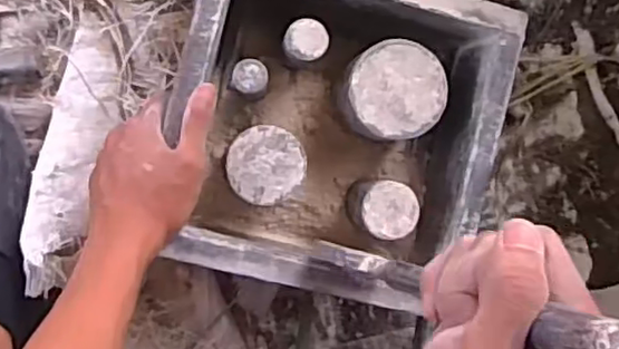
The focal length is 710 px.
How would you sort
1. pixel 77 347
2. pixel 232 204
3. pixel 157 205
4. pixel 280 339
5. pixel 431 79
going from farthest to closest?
1. pixel 280 339
2. pixel 232 204
3. pixel 431 79
4. pixel 157 205
5. pixel 77 347

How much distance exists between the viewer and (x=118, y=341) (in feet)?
1.280

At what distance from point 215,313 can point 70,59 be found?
0.254 metres

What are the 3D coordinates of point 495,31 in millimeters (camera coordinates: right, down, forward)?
(143, -109, 540)

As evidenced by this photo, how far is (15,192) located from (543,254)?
1.491 ft

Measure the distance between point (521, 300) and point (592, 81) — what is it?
1.543ft

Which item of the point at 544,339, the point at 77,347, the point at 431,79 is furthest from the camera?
the point at 431,79

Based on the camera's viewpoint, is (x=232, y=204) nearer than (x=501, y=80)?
No

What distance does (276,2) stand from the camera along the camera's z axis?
60.2 cm

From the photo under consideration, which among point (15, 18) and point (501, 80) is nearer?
point (501, 80)

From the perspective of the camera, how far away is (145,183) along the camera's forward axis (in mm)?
471

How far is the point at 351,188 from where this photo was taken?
0.597m

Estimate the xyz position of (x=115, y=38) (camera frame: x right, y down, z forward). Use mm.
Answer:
(-165, -116, 605)

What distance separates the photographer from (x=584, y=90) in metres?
0.680

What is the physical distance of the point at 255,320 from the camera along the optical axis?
0.657m

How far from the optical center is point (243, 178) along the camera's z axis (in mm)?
519

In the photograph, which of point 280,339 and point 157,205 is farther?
point 280,339

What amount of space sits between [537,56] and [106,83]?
1.312 ft

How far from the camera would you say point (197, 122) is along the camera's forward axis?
0.503 metres

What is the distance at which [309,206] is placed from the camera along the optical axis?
1.944 feet

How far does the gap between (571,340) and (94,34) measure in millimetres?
482

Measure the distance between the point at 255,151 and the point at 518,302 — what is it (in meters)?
0.282

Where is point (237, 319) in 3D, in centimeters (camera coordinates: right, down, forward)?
(-6.5, 13.0, 64.9)
